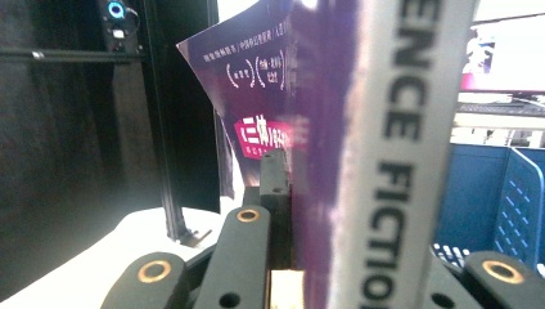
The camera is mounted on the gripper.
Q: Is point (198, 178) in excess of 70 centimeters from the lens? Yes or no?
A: yes
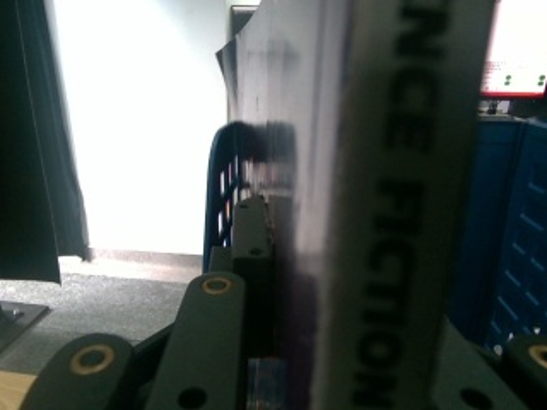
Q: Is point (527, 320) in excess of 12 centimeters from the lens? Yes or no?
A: yes
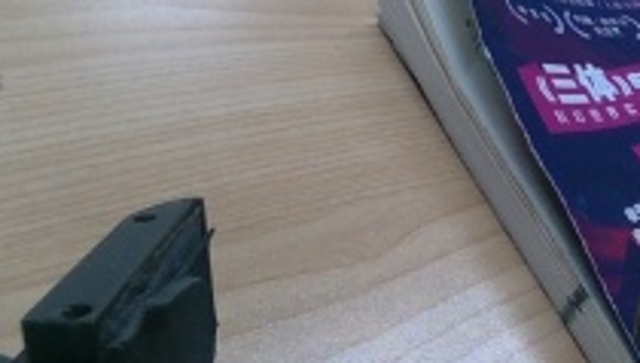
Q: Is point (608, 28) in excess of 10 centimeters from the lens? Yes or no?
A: yes
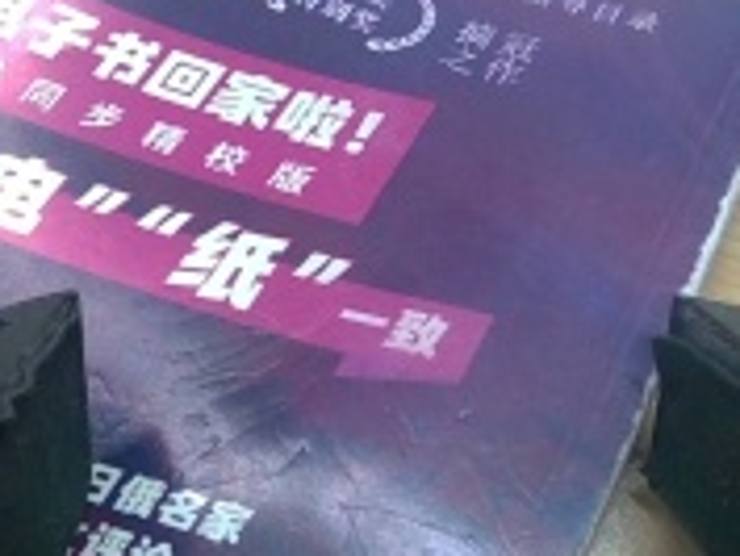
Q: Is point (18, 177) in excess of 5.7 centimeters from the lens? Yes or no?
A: yes
